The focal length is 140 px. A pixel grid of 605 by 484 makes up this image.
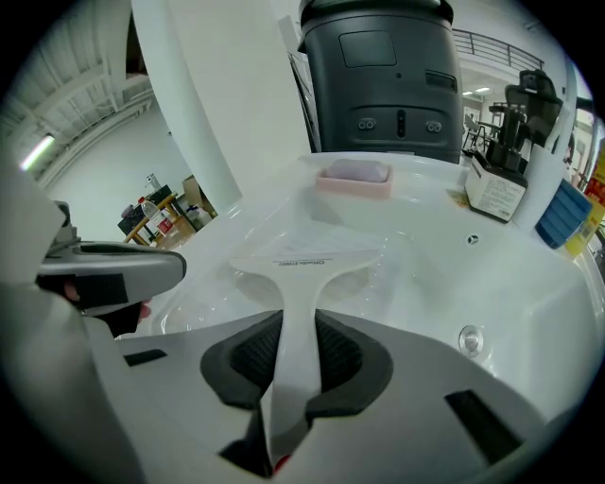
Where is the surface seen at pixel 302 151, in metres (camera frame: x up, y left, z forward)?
(0.219, 0.001, 0.322)

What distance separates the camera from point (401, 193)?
178 millimetres

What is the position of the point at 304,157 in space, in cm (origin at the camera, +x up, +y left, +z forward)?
(19.7, -0.6, 31.5)

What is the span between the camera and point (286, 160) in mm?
292

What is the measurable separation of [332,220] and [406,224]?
0.366 feet

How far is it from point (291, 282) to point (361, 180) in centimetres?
17.0

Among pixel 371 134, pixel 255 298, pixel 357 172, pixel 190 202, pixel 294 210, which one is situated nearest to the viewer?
pixel 255 298

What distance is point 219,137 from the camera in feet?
0.550

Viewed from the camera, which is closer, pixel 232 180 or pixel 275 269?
pixel 275 269

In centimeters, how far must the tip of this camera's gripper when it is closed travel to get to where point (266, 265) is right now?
4.2

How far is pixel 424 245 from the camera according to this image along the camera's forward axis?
15.7 centimetres

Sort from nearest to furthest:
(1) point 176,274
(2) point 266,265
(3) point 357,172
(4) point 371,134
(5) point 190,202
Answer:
1. (1) point 176,274
2. (2) point 266,265
3. (3) point 357,172
4. (4) point 371,134
5. (5) point 190,202

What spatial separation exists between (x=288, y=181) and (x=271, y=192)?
0.044 m

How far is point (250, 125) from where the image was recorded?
0.199 m

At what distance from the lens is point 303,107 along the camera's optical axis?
64.4 centimetres

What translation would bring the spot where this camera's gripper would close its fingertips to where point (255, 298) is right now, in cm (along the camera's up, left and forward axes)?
(-1.2, 4.5, 4.1)

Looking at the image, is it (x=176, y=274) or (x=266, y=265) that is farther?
(x=266, y=265)

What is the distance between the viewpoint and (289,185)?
249mm

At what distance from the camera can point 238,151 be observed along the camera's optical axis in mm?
200

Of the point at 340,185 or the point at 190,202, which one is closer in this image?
the point at 340,185

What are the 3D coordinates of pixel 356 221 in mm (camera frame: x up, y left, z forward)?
(28, -84, 210)

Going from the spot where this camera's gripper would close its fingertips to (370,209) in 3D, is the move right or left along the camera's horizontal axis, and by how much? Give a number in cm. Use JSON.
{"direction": "right", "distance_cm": 10.9}

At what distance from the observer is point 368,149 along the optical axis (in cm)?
43.0

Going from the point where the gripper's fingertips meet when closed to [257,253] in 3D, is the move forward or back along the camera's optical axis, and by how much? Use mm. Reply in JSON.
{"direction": "forward", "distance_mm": 84}

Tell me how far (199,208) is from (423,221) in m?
1.421

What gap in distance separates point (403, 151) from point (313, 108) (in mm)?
603

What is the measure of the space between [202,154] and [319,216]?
0.815ft
